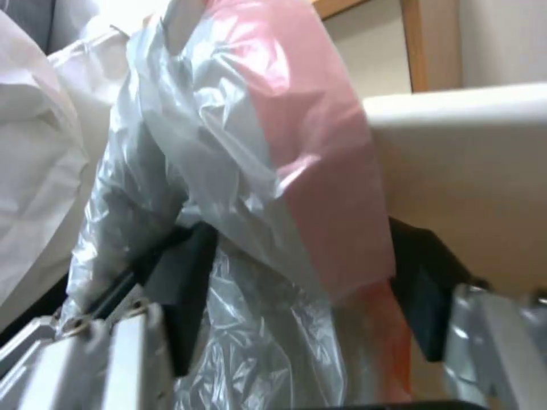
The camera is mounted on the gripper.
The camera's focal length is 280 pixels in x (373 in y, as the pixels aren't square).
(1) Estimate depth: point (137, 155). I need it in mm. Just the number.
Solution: 92
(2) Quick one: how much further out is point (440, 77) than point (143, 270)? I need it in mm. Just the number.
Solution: 188
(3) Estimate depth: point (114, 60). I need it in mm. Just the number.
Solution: 471
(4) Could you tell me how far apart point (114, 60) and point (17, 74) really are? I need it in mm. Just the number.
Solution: 204
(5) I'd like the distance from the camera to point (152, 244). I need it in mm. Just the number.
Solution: 113
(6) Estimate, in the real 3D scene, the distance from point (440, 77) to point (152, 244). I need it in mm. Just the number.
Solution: 315
